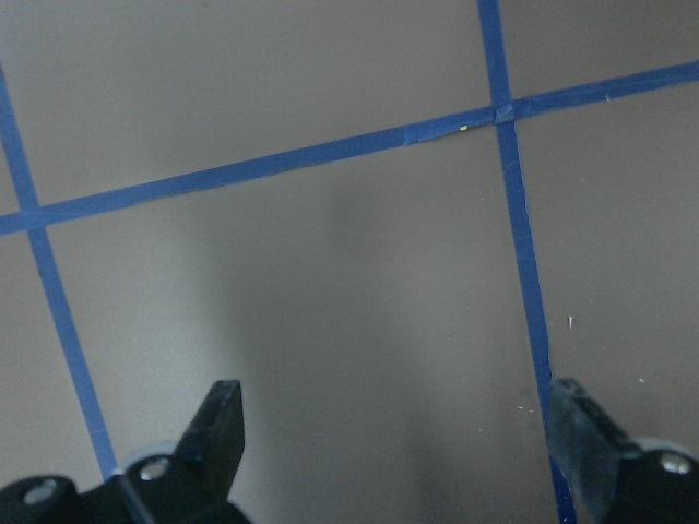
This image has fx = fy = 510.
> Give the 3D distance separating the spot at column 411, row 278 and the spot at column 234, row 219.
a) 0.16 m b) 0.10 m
b) 0.10 m
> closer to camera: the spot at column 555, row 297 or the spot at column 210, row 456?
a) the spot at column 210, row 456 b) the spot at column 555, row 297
a) the spot at column 210, row 456
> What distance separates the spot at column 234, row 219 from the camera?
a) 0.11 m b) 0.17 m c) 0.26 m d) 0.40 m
c) 0.26 m
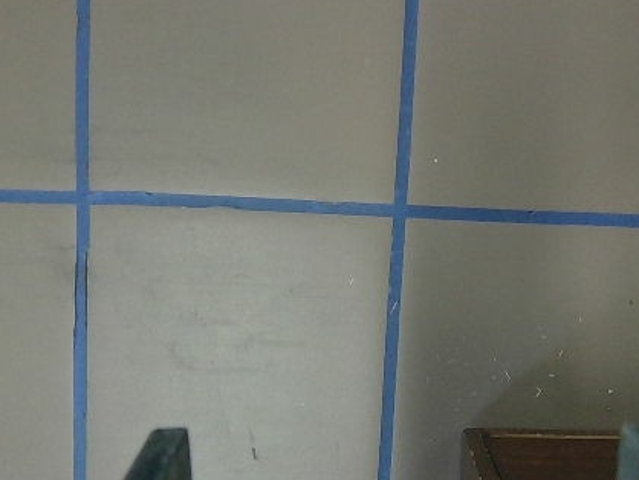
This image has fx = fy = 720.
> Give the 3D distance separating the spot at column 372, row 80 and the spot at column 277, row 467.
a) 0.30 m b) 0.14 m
a) 0.30 m
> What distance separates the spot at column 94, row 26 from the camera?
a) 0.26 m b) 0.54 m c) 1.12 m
b) 0.54 m
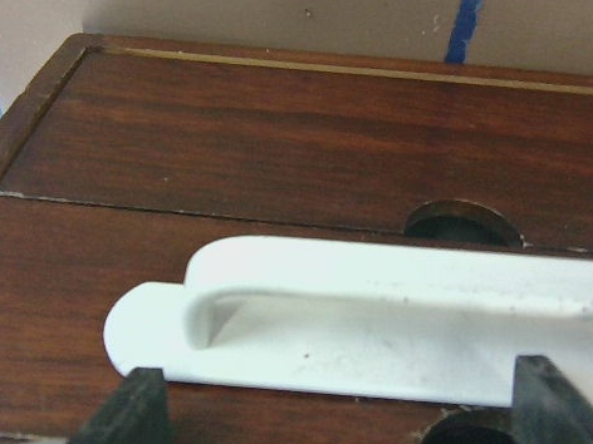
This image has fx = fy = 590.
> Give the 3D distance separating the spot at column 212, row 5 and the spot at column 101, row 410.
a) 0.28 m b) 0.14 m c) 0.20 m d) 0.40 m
c) 0.20 m
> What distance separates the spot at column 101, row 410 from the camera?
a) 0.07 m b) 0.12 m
b) 0.12 m
